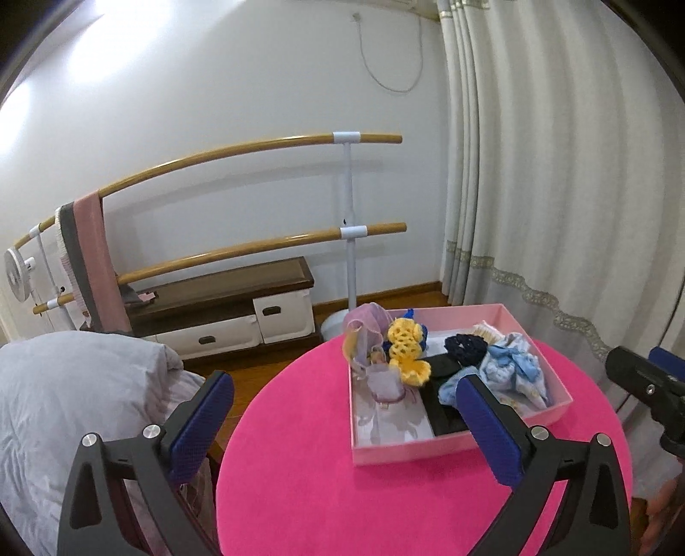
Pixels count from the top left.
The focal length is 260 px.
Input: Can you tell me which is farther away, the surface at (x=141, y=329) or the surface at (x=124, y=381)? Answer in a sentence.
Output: Looking at the surface at (x=141, y=329) and the surface at (x=124, y=381), the one further back is the surface at (x=141, y=329).
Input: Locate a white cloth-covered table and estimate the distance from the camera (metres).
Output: I can't find the white cloth-covered table in this picture.
